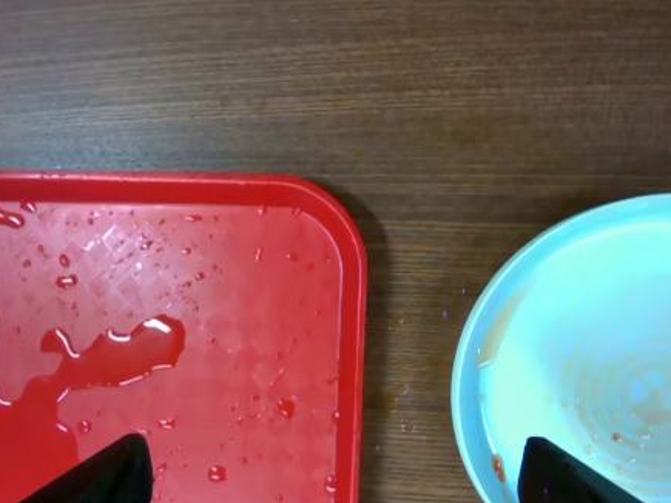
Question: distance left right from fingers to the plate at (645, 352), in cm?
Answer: right 15.1 cm

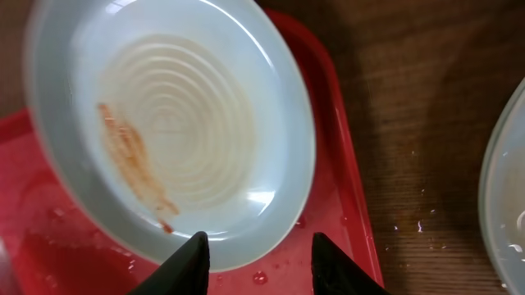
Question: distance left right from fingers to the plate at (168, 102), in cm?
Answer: left 5.7 cm

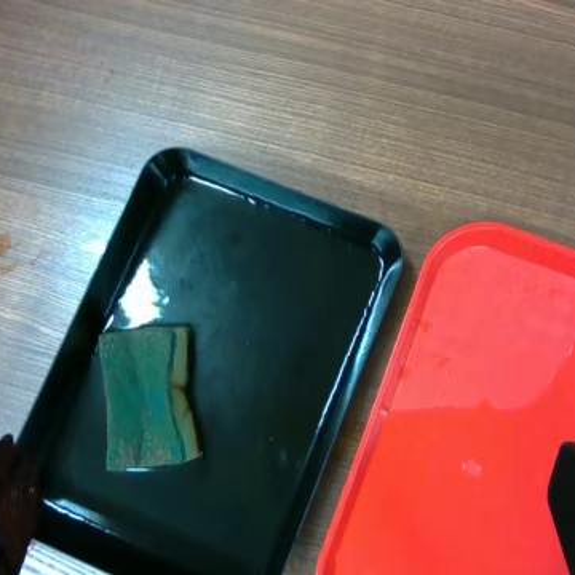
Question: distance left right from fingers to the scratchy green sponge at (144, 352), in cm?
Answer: left 10.4 cm

